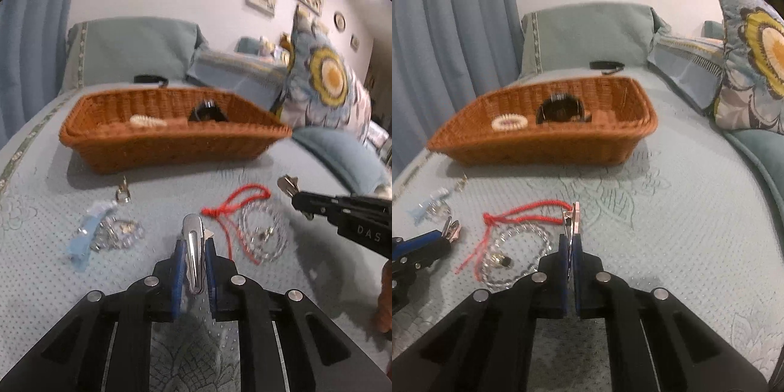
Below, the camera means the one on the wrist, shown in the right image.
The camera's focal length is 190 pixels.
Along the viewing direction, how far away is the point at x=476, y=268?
~5.0 in

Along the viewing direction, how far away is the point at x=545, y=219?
~6.1 in

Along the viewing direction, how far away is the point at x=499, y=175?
~8.1 in

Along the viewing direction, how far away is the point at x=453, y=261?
~5.2 in

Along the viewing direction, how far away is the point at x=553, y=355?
~3.4 in

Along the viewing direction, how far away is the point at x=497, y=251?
~5.4 in

